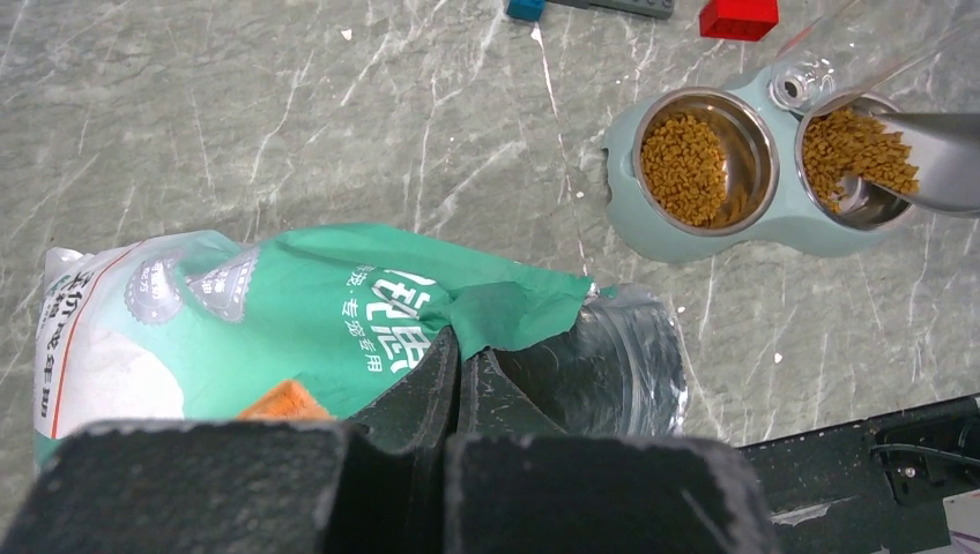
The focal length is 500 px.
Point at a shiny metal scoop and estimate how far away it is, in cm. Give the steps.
Position in the image: (941, 135)
Edges: (926, 113), (926, 209)
Span in pixels = 209 - 113 = 96 px
Physical span ≈ 8.6 cm
Distance from the camera = focal length × physical span / span in pixels = 500 × 8.6 / 96 = 44.8 cm
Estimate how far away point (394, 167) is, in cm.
44.4
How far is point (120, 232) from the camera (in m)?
0.407
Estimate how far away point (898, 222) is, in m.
0.447
